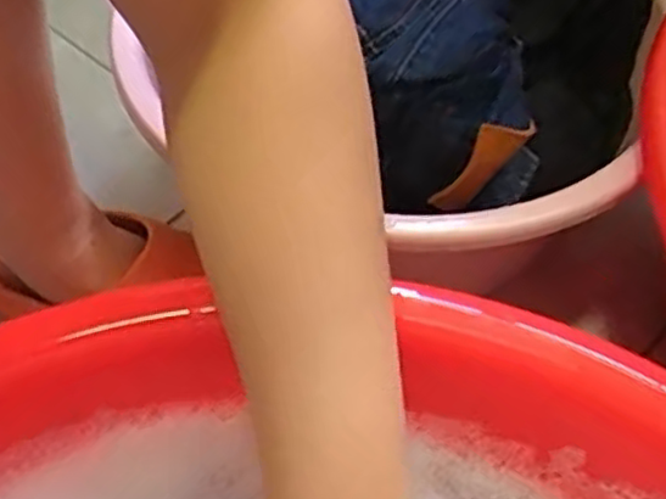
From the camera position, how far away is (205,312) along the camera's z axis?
0.34 m

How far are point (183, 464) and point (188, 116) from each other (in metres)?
0.15

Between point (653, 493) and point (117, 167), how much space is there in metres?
0.44

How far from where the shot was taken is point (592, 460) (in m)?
0.34

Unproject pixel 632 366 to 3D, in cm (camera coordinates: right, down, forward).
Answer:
(11.9, 4.7, 32.9)

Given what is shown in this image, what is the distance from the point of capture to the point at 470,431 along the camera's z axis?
1.163 feet

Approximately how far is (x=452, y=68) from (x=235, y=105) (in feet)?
0.51

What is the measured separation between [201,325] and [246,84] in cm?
11.5

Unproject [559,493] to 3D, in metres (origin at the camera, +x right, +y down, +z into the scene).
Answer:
(0.097, 0.106, 0.353)

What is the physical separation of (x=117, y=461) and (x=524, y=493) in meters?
0.18

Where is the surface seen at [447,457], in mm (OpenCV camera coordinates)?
(50, 93, 362)

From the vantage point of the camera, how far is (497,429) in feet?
1.14

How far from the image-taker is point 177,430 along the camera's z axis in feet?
1.15

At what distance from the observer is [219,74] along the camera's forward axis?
0.28m

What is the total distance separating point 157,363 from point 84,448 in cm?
4.9

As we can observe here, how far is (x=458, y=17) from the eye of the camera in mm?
407

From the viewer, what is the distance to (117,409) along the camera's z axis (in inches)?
13.64

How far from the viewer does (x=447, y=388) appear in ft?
1.13
